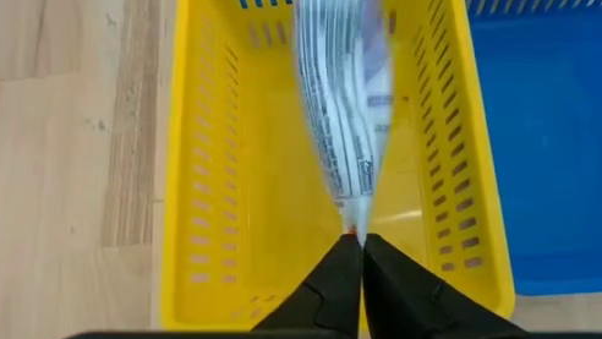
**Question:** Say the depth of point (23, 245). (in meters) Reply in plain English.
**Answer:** In this image, the depth of point (23, 245) is roughly 0.202 meters.

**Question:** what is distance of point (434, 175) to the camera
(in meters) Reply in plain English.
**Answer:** In this image, the depth of point (434, 175) is roughly 0.171 meters.

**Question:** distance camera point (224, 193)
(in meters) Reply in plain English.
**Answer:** The range from the camera to point (224, 193) is 0.175 meters.

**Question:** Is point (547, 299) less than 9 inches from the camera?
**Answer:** yes

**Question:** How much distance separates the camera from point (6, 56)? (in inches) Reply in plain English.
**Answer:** The distance between the lens and point (6, 56) is 9.4 inches.

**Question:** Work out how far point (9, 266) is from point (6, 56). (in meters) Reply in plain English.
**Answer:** The actual distance between point (9, 266) and point (6, 56) is close to 0.122 meters.

